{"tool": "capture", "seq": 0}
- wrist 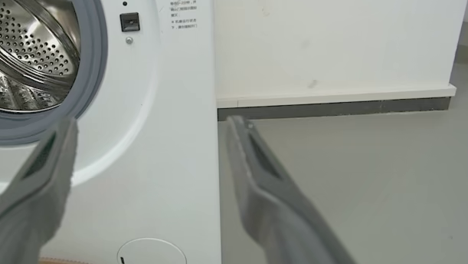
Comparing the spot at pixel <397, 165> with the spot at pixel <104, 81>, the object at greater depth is the spot at pixel <397, 165>.
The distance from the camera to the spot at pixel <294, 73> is 113.4cm.
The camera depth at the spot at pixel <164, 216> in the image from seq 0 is 57.6cm.
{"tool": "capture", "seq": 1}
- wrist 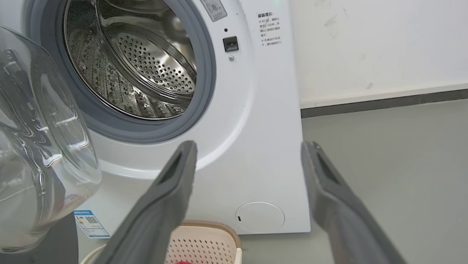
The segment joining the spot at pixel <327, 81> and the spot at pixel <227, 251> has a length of 75.6cm.
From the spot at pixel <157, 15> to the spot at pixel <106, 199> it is 53.8cm.
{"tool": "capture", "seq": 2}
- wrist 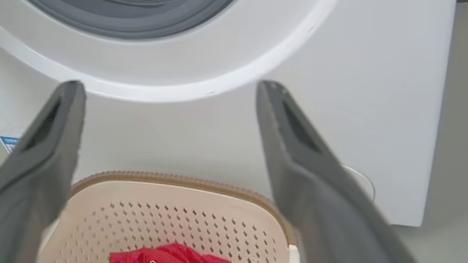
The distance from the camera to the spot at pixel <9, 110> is 61.1cm.
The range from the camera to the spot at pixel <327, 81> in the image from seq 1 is 103.3cm.
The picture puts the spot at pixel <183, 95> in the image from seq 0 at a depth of 46.9cm.
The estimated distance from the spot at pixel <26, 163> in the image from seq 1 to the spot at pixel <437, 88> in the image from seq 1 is 123.7cm.
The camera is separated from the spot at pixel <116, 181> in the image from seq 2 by 57.1cm.
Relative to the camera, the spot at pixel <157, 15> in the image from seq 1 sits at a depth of 79.8cm.
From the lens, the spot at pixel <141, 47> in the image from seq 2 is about 49.6cm away.
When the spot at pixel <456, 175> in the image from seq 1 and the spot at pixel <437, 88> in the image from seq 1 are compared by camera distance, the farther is the spot at pixel <437, 88> in the image from seq 1.
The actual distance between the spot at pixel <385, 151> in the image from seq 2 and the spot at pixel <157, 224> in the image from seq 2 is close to 30.7cm.
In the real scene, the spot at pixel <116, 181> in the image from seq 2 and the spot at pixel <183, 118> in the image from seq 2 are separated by 12.7cm, point to point.
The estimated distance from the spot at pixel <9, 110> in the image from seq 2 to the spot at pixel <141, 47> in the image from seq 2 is 26.4cm.
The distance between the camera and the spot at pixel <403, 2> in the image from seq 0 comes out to 106.8cm.
